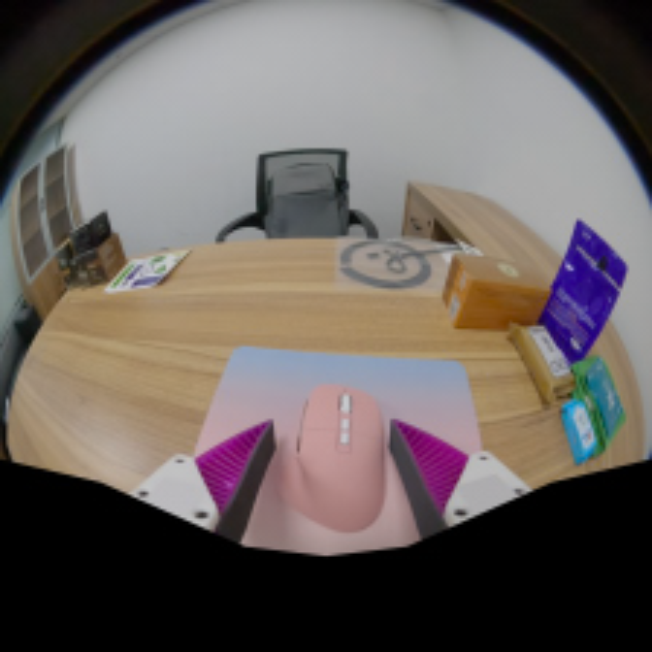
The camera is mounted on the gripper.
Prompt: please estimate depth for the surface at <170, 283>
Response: 399 mm

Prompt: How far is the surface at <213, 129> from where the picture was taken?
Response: 1116 mm

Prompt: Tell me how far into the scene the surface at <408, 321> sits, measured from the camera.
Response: 315 mm

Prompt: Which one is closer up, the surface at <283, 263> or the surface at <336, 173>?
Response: The surface at <283, 263>

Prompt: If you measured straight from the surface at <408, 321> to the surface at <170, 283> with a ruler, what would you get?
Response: 407 mm

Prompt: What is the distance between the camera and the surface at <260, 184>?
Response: 1023 mm

